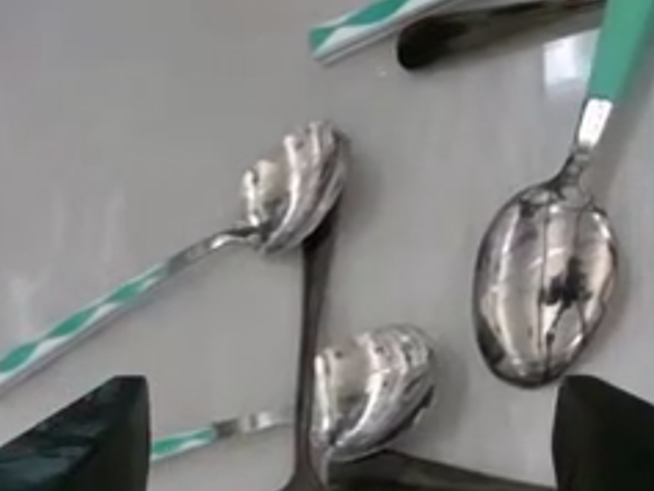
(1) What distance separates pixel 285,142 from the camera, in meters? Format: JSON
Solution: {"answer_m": 0.304}
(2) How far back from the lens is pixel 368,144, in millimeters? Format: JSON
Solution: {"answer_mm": 303}
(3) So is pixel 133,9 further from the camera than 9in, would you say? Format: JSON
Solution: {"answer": true}
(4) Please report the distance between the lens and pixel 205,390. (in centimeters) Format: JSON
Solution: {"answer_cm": 30.1}
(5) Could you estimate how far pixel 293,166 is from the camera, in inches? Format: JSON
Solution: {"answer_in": 11.7}
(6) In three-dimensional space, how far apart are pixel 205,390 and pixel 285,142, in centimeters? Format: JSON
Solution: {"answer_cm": 8.8}
